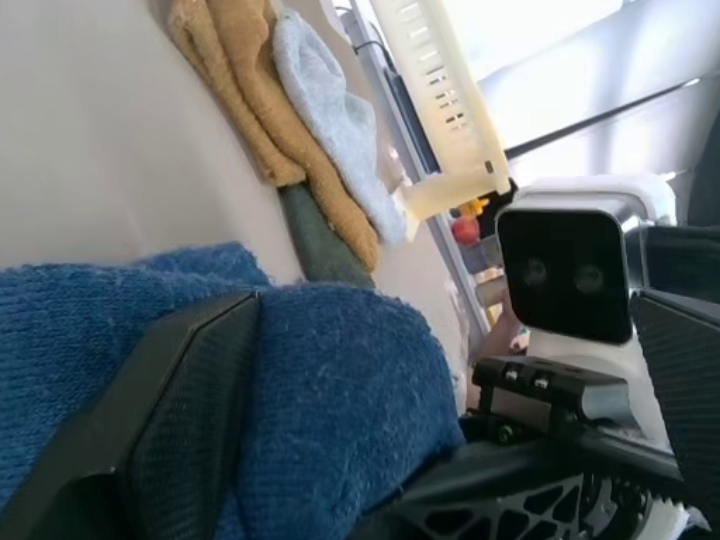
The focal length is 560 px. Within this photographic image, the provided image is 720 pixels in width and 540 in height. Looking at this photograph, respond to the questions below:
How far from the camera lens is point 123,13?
18.8 centimetres

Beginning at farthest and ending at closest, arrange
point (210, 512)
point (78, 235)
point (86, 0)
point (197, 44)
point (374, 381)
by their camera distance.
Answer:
1. point (197, 44)
2. point (86, 0)
3. point (78, 235)
4. point (374, 381)
5. point (210, 512)

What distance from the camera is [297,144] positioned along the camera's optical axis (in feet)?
0.787

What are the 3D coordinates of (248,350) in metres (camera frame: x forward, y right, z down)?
(0.095, -0.019, 0.014)

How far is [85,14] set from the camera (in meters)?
0.165

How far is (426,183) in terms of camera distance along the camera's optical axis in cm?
52.9

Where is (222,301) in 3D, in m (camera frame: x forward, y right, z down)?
(0.094, -0.023, 0.005)

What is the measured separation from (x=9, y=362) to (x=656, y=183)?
149 mm

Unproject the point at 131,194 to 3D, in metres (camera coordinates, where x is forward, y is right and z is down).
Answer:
(0.148, -0.060, -0.020)

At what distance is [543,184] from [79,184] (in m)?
0.126

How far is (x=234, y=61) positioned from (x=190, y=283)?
0.489ft

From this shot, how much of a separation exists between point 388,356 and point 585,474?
0.066 m

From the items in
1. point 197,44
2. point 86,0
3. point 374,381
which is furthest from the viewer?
point 197,44

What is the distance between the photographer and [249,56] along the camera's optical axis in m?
0.222

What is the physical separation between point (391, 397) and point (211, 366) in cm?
3.4

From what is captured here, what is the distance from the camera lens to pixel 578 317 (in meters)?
0.148

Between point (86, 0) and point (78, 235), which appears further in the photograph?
point (86, 0)

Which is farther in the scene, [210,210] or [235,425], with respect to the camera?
[210,210]

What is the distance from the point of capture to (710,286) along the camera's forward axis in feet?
0.402

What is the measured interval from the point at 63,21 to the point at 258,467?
0.135 metres

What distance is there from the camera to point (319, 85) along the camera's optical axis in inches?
10.71

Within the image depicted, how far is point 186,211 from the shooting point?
169 mm

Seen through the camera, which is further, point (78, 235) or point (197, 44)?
point (197, 44)
